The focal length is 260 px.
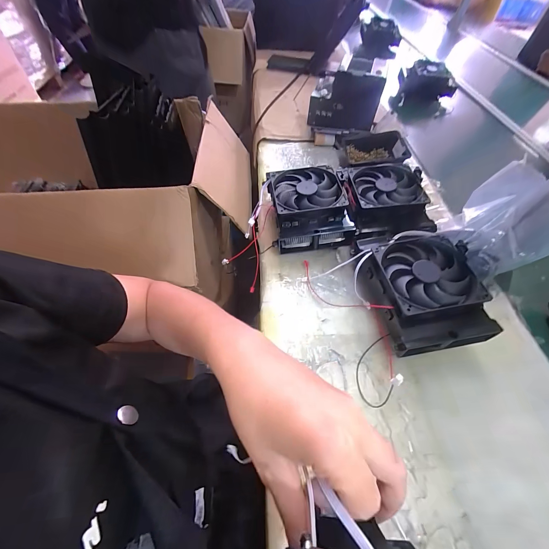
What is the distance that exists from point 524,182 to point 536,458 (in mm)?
363

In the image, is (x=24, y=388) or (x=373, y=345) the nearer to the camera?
(x=24, y=388)

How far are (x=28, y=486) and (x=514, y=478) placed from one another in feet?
1.519

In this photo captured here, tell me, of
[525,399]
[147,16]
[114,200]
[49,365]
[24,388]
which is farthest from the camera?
[147,16]

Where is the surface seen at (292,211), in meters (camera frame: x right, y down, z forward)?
(0.030, -0.105, 0.434)

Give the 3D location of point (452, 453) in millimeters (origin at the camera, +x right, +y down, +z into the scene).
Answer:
(216, 217, 316)

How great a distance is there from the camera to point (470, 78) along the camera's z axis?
1.856m

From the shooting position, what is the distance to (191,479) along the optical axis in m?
0.260

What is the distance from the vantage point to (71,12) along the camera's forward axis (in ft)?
5.828

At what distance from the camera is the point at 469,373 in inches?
14.25

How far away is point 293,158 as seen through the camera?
2.235 ft

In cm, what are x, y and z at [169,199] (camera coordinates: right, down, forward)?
(-20.4, -14.7, 51.0)

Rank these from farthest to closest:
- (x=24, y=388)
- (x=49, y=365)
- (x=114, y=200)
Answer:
1. (x=114, y=200)
2. (x=49, y=365)
3. (x=24, y=388)

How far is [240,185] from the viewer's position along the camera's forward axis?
2.728 ft

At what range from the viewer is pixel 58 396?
7.03 inches

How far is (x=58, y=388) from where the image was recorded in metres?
0.183

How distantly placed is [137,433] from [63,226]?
52.1 centimetres

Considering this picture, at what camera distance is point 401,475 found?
15.8 centimetres

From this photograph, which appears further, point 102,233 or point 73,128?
point 73,128

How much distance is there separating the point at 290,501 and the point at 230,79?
1.446 meters

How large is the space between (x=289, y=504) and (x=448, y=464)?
0.859 ft

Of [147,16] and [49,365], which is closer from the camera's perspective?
[49,365]

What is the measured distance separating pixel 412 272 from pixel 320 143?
0.503 metres
